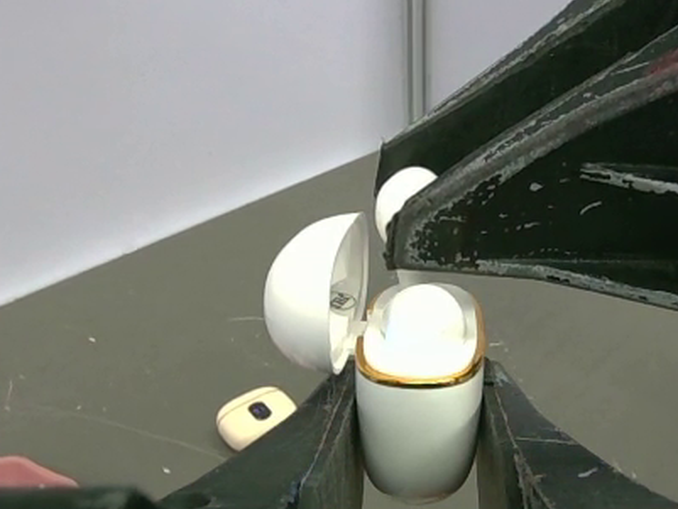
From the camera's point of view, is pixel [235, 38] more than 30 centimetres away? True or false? True
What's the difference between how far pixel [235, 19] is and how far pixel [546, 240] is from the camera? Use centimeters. Approx. 65.8 centimetres
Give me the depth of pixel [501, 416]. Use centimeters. Approx. 10.6 centimetres
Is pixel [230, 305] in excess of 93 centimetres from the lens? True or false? False
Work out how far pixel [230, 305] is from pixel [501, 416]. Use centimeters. Approx. 54.4 centimetres
